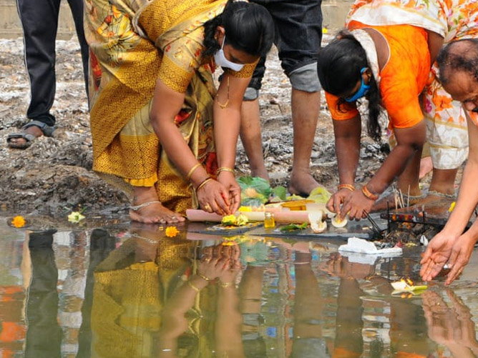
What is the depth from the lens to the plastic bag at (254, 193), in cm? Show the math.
Edges: (241, 191), (272, 191)
Physical size across the line of sight ≈ 14.4 cm
Apparent size = 272 - 241 = 31 px
Focal length ≈ 2320 px
Depth = focal length * physical size / apparent size = 2320 * 14.4 / 31 = 1077.7 cm
